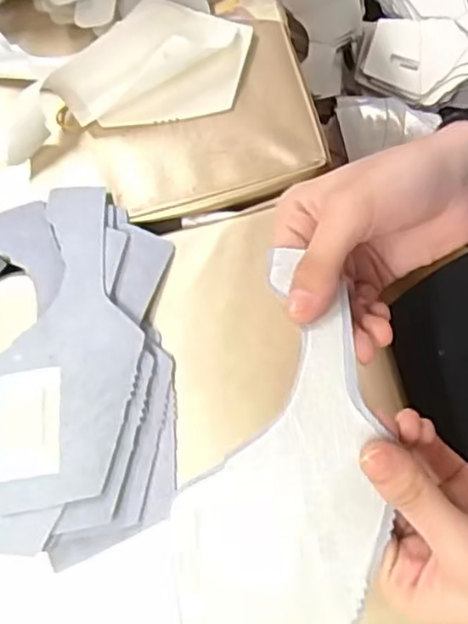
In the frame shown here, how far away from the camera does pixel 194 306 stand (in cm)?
41.2

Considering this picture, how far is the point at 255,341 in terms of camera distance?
1.319 feet

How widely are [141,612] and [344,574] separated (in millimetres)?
140

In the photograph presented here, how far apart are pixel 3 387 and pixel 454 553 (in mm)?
249

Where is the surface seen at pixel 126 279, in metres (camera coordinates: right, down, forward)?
(-0.063, -0.021, 0.406)

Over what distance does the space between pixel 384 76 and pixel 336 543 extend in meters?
0.575

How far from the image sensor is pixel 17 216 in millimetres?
419

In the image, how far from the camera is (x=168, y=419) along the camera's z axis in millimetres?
395

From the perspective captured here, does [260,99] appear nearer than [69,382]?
No

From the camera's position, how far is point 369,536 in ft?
0.938

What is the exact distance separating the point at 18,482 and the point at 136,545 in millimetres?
70

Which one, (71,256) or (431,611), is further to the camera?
(71,256)

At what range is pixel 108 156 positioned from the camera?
1.413 ft

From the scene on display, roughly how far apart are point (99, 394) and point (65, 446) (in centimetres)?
3.1

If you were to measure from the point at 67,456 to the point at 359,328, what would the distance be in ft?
0.585

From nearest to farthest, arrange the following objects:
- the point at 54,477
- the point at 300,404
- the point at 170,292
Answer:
the point at 300,404 < the point at 54,477 < the point at 170,292

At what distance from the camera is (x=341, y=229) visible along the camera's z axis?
28.3 centimetres

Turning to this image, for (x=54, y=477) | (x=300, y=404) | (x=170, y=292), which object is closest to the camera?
(x=300, y=404)

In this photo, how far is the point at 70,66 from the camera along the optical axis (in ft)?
1.390

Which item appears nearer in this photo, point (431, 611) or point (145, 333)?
point (431, 611)

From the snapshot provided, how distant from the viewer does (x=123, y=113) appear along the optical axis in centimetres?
42.8

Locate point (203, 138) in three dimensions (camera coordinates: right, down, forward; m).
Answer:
(-0.020, -0.112, 0.426)

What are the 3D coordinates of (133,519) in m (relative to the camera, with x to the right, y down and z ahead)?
(-0.052, 0.107, 0.382)
